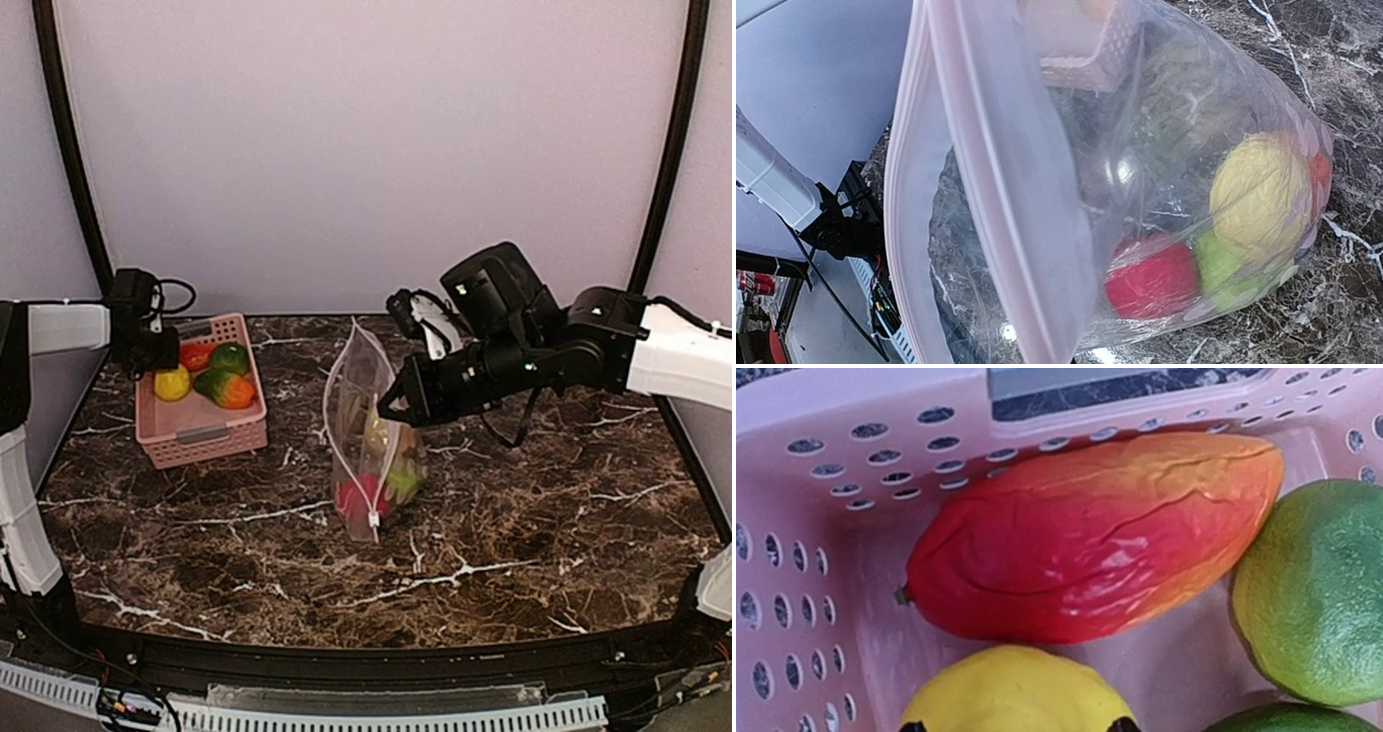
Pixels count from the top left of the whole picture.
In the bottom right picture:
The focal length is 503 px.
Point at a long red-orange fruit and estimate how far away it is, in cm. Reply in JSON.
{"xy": [1092, 533], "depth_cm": 11.6}
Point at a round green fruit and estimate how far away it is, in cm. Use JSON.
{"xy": [1340, 592], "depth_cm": 11.1}
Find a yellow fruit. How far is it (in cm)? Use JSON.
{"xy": [1012, 731], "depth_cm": 8.8}
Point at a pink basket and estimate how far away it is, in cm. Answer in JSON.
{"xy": [815, 562], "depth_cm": 13.6}
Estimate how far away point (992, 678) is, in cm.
10.7
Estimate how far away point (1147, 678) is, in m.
0.154
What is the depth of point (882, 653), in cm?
15.3
